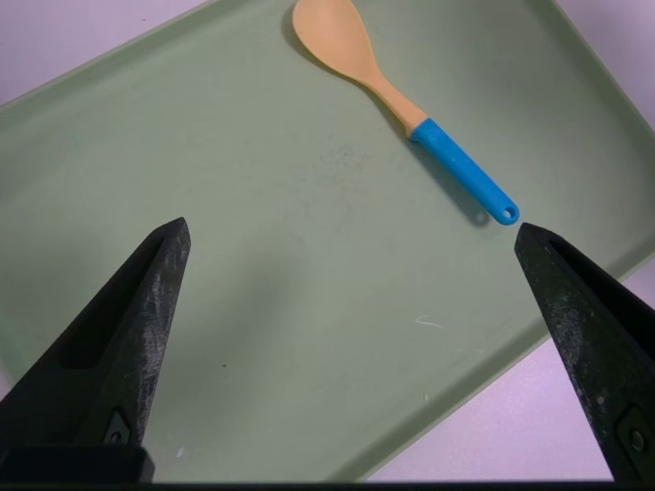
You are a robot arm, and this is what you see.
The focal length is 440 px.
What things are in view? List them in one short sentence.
There is a spoon, a green tray, a pale surface under it, and two dark gripper fingers.
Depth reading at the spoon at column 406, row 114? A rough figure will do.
Approximately 10 in.
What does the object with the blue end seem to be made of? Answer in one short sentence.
It seems to be made of plastic or silicone.
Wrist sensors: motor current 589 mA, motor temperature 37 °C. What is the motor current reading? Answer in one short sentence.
The motor current is 589 mA.
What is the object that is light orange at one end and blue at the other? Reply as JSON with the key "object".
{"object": "spoon"}
